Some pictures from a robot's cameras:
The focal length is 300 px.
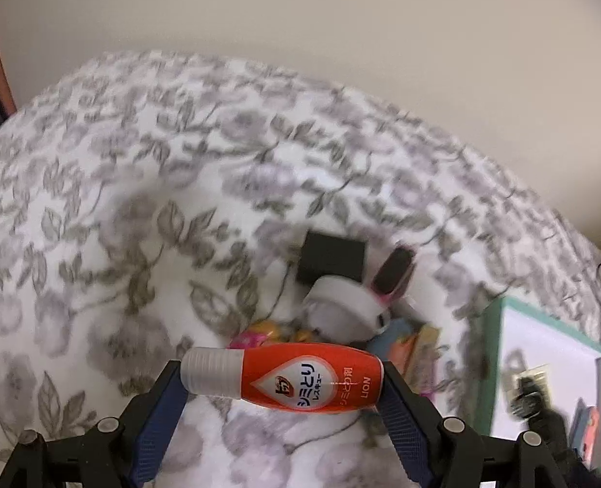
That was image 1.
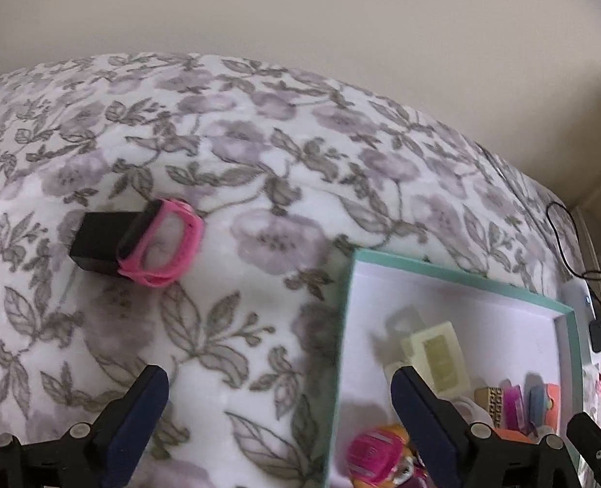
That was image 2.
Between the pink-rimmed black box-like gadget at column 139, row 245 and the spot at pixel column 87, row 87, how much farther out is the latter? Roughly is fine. ~6 in.
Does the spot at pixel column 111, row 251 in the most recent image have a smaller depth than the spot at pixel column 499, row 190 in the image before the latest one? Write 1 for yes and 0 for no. 1
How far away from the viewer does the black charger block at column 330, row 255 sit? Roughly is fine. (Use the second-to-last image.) ~9 in.
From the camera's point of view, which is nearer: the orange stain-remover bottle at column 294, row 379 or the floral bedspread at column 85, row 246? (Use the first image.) The orange stain-remover bottle.
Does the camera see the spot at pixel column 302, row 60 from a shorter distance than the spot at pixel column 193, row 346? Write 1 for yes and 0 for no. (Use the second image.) 0
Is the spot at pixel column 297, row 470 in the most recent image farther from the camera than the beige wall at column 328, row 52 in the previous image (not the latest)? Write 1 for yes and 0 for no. 0
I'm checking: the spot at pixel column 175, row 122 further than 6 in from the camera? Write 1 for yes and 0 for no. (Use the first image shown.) 1
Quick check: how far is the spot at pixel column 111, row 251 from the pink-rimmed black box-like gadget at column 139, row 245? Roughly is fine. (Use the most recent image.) ~1 in.
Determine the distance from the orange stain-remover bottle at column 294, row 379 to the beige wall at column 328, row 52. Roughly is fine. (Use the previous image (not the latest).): ~19 in.
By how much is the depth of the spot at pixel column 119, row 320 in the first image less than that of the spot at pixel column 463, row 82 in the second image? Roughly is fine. 6 in.
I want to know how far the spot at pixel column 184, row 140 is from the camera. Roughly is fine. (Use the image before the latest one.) ~12 in.
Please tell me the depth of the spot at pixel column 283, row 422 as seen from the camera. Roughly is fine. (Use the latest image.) ~6 in.
